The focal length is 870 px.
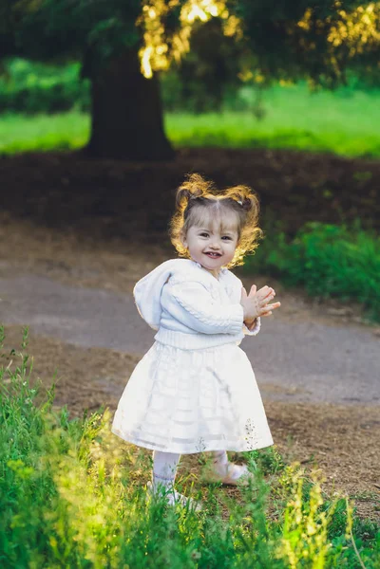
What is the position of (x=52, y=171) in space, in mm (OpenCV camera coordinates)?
(-1779, -1471, 11273)

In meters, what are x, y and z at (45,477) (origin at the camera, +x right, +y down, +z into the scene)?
(-0.48, 0.64, 2.89)

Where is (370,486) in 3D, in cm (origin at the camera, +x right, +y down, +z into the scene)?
(75, 84, 361)

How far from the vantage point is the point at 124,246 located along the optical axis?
27.4 ft

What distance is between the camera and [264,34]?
285 inches

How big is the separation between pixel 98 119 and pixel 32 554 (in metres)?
9.73

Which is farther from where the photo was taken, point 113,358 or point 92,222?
point 92,222

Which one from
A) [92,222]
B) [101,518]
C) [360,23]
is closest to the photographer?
[101,518]

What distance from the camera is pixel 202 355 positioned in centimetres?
332

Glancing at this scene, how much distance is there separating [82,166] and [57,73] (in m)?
14.0

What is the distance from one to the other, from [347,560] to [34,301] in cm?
427

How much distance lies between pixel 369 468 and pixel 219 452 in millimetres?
712

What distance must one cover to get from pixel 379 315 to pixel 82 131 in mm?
12328

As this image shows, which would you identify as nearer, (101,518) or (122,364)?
(101,518)

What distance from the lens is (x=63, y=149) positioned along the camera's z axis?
13.7m

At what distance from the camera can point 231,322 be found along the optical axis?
3.30 metres

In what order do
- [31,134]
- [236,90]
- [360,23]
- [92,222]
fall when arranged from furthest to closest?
[31,134] → [236,90] → [92,222] → [360,23]

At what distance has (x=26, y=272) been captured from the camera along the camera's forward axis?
24.6 ft

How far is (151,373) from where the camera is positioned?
11.0 ft

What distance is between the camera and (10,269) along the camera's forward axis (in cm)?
758

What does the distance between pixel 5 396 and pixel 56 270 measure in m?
3.92

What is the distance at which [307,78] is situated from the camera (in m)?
9.03

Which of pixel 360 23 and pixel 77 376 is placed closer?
pixel 77 376
